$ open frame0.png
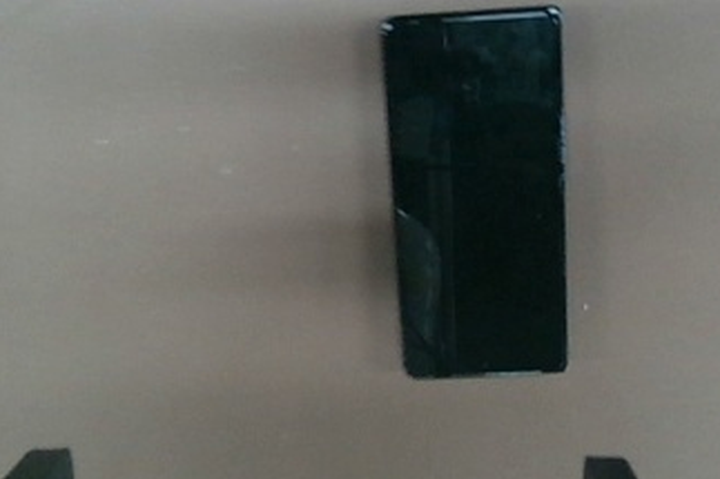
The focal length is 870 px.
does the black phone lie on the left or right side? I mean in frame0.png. right
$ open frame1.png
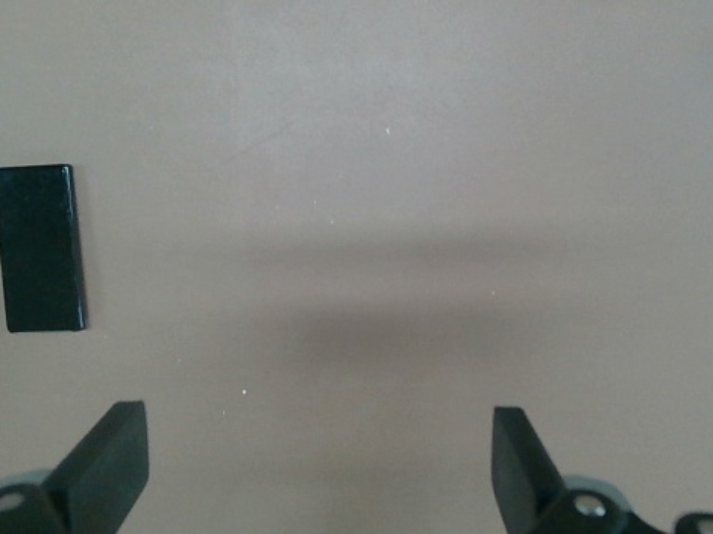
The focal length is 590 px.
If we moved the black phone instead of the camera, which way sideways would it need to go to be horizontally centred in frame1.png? right
